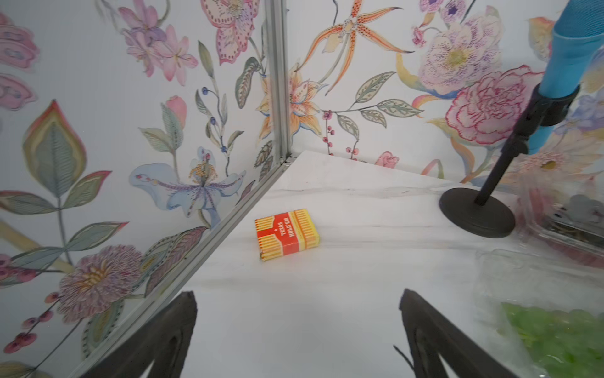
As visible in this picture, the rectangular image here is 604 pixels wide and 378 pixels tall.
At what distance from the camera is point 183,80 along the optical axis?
12.55 inches

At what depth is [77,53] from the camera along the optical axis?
21.1 centimetres

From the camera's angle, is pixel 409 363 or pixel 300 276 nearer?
pixel 409 363

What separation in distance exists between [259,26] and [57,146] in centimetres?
38.9

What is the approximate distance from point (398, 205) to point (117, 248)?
17.97 inches

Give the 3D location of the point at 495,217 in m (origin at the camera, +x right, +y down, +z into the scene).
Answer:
(0.331, 0.053, 0.355)

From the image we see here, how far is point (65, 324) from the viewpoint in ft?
0.824

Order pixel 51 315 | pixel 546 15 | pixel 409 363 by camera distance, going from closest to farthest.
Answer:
1. pixel 409 363
2. pixel 51 315
3. pixel 546 15

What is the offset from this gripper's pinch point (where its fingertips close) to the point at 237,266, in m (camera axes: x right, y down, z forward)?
(-0.091, 0.062, 0.214)

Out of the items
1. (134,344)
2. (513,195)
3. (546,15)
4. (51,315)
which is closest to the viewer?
(134,344)

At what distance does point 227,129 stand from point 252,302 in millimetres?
299

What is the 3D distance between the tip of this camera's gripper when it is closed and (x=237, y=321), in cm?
20.0

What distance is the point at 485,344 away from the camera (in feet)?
0.754

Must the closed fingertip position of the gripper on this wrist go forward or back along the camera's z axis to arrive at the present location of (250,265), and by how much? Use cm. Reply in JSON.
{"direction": "forward", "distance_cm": 21.4}

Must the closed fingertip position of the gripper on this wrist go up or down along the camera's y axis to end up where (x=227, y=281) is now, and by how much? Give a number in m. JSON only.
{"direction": "down", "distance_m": 0.074}

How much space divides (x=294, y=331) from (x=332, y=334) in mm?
43

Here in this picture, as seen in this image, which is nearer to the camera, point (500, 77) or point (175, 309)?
point (175, 309)

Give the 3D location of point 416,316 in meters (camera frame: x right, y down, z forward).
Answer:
(0.047, 0.050, 0.085)

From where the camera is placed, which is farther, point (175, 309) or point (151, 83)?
point (151, 83)

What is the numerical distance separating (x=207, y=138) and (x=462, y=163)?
20.55 inches

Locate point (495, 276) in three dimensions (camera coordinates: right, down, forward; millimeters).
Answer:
(272, 119, 292)

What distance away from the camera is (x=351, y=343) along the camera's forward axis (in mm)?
231

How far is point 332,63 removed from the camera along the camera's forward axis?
1.533 ft

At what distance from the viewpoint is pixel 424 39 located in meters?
0.382

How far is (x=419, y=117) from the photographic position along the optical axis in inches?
17.50

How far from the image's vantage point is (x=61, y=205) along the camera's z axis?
0.742ft

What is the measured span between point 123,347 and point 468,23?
0.530 m
